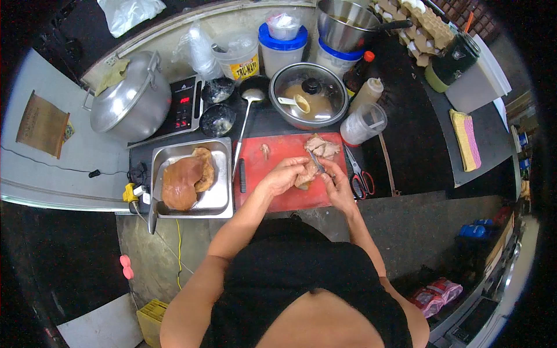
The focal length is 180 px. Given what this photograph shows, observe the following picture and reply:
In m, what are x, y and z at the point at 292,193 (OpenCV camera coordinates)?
(0.066, 0.050, 0.605)

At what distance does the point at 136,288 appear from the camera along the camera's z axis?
1.237 m

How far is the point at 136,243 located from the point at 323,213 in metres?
1.823

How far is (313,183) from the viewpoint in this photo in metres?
0.617

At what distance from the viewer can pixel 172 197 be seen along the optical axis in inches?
20.14

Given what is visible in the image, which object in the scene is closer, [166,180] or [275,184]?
[275,184]

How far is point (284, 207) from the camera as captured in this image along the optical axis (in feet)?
1.894

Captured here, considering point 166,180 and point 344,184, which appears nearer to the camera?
point 344,184

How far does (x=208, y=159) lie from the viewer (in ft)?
1.938

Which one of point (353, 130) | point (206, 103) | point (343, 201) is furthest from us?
point (206, 103)

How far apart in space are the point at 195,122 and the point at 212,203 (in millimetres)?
303

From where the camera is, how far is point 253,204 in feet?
1.236

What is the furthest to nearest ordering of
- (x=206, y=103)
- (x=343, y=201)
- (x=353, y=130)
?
(x=206, y=103), (x=353, y=130), (x=343, y=201)

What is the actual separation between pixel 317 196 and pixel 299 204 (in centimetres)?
7.0

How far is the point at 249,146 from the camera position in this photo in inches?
24.07

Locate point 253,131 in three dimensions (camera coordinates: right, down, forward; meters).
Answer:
(-0.072, -0.175, 0.636)

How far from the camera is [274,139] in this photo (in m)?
0.615

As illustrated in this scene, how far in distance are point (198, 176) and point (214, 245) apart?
28.0 centimetres

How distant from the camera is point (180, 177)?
52.2 cm

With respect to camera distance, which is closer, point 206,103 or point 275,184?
point 275,184

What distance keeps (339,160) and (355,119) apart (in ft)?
0.554

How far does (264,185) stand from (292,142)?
291 mm

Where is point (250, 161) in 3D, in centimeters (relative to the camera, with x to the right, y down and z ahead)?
(-7.5, -6.2, 60.6)
